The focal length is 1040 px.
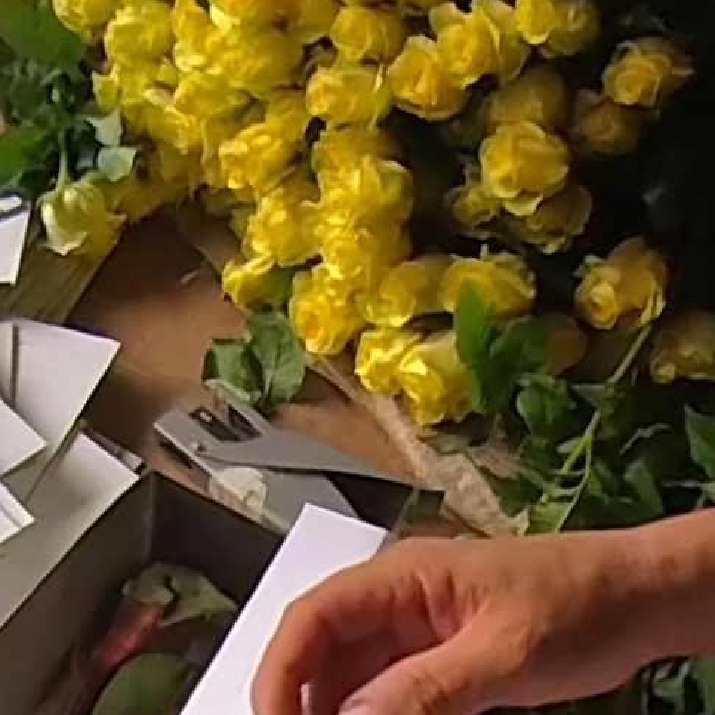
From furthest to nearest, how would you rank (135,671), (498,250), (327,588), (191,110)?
(191,110) → (498,250) → (135,671) → (327,588)

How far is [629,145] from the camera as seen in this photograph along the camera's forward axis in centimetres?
55.5

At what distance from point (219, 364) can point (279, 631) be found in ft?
1.110

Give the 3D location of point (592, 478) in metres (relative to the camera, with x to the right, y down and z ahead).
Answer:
(0.113, 0.058, 0.497)

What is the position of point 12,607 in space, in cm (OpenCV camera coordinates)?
(-15.7, 11.4, 47.5)

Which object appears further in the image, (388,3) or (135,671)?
(388,3)

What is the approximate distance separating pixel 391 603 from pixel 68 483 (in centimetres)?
27.9

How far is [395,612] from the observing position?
0.963 feet

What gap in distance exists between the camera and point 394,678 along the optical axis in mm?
280

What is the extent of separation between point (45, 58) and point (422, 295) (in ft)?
1.105

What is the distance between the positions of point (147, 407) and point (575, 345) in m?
0.244

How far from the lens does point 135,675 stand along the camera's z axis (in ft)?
1.492

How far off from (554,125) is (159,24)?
28.6cm

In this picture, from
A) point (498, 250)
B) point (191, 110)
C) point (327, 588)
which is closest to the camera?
point (327, 588)

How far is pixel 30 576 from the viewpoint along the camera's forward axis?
48.5 cm

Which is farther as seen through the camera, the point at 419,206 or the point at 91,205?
the point at 91,205

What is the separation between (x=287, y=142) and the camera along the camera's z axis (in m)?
0.588

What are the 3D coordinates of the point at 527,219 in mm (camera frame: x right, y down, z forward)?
(93, -75, 566)

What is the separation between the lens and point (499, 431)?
1.930 feet

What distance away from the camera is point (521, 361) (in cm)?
53.0

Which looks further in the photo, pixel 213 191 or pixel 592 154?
pixel 213 191

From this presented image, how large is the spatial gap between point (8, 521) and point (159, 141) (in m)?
0.299

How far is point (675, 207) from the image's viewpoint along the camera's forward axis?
550 millimetres
